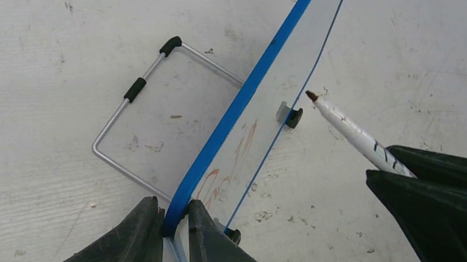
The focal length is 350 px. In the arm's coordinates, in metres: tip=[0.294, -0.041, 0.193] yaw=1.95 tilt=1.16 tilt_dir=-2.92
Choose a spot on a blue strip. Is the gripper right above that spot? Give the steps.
Blue strip: at (200, 165)
Where the gripper would land: (114, 231)
Offset right in the image ≈ 0.004 m
Offset up in the image ≈ 0.012 m
Image right, in the arm's axes = (cos(yaw), sin(yaw)) = (cos(1.95), sin(1.95)) = (-0.370, 0.929)
Image up, in the arm's axes = (-sin(yaw), cos(yaw)) = (-0.929, -0.370)
Move = offset right × image right + offset up × image up = 0.004 × (-0.370, 0.929) + 0.012 × (-0.929, -0.370) = (-0.013, -0.001) m
Goal = tip + move = (0.294, -0.041) + (-0.013, -0.001) = (0.281, -0.042) m
Length of the move = √((-0.013)² + (-0.001)²) = 0.013 m
Lined up (within 0.02 m)? 0.013 < 0.02, so yes
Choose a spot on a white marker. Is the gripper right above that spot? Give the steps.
White marker: at (361, 140)
Where the gripper would land: (114, 231)
Offset right in the image ≈ 0.099 m
Offset up in the image ≈ 0.038 m
Image right, in the arm's axes = (cos(yaw), sin(yaw)) = (cos(1.95), sin(1.95)) = (-0.370, 0.929)
Image up, in the arm's axes = (-sin(yaw), cos(yaw)) = (-0.929, -0.370)
Move = offset right × image right + offset up × image up = 0.099 × (-0.370, 0.929) + 0.038 × (-0.929, -0.370) = (-0.072, 0.078) m
Goal = tip + move = (0.294, -0.041) + (-0.072, 0.078) = (0.222, 0.037) m
Length of the move = √((-0.072)² + 0.078²) = 0.106 m
Lined up (within 0.02 m)? 0.106 ≥ 0.02, so no
